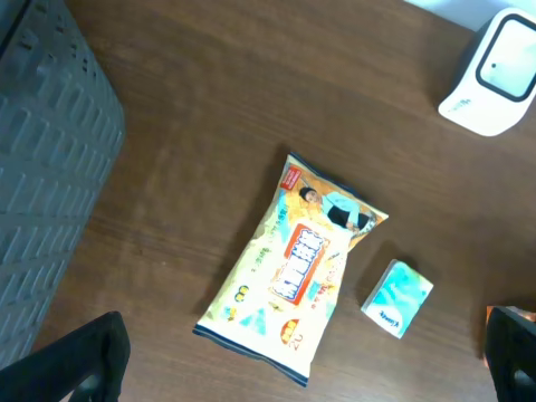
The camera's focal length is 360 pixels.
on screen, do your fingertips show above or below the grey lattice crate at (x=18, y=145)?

In the photo, the fingertips are below the grey lattice crate at (x=18, y=145).

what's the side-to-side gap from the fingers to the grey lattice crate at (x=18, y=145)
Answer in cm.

Taken left-right from the claw, the grey lattice crate at (x=18, y=145) is located 17.4 centimetres to the left.

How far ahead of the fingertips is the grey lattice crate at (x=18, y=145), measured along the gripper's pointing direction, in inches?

For the fingertips to be even with the grey lattice crate at (x=18, y=145), the arm must advance 5.4 inches.

